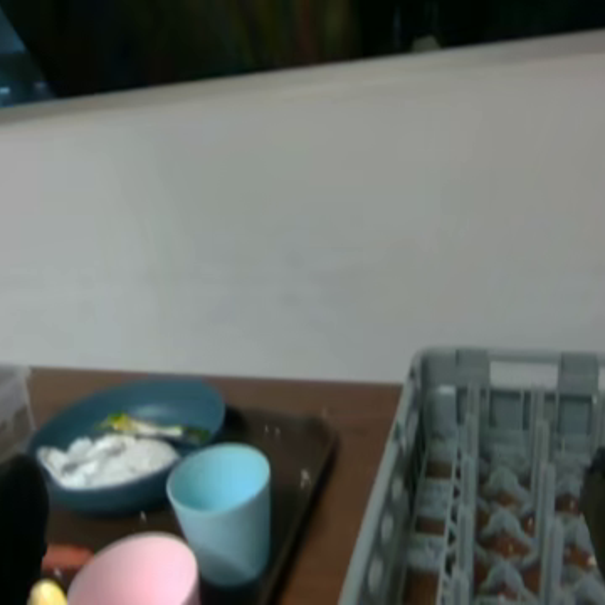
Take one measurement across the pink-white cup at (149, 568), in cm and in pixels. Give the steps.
Physical size: about 7.1 cm
Edges: (83, 568), (197, 568)
Size in pixels = 197 - 83 = 114 px
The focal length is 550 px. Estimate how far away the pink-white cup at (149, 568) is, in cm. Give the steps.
Depth = focal length * physical size / size in pixels = 550 * 7.1 / 114 = 34.3 cm
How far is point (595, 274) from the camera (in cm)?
56.5
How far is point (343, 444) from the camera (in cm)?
57.5
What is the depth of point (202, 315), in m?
0.720
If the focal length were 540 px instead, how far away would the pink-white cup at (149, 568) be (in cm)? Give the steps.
Depth = focal length * physical size / size in pixels = 540 * 7.1 / 114 = 33.6 cm
